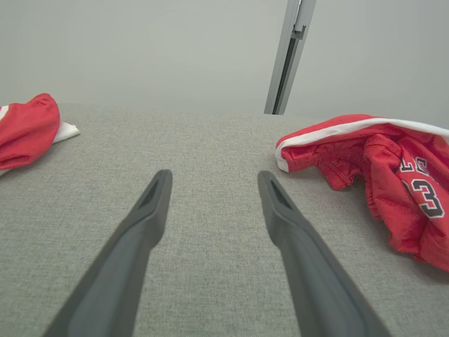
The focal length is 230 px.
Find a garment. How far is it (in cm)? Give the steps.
Location: (425, 166)
Edges: (390, 235), (431, 125)
Size in pixels = sqrt((431 - 390)^2 + (235 - 125)^2) = 117 px
Actual size ≈ 9.7 cm
Distance = focal length * actual size / size in pixels = 230 * 9.7 / 117 = 19.1 cm
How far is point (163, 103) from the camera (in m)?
0.706
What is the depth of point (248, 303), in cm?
15.3
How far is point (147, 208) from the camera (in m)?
0.082
